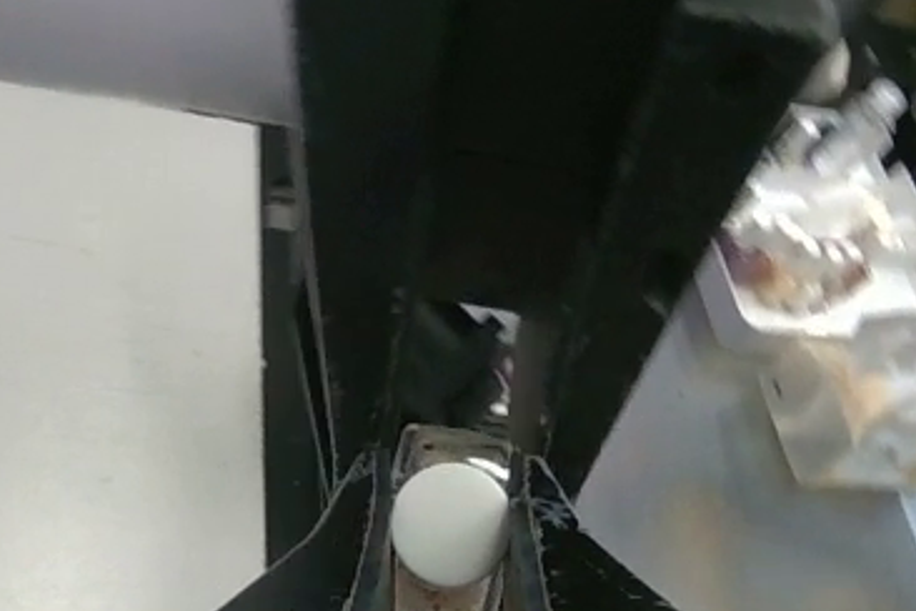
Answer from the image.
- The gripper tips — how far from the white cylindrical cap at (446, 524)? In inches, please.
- I'd put it at 0.9 inches.
